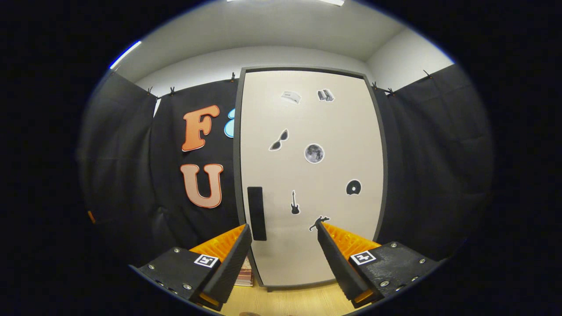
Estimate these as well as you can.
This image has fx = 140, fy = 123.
Along the viewing direction, how far away is the cabinet at 333,131 (millimetres)?
Approximately 300 mm.
Compare the depth of point 261,147 and point 190,145; which is closer to the camera?
Going with point 261,147.
What's the depth of point 277,55 in this frame (millimetres)?
The camera is 1043 mm from point 277,55.
what is distance between the cabinet at 333,131 and point 261,147
[millimetres]
Just about 169 mm.
If I'm looking through this camera, how far away is point 273,127 (millimetres)?
Point 273,127 sits about 295 mm away.
What's the range from the camera to point 338,250 (millimetres)?
Close to 90 mm.
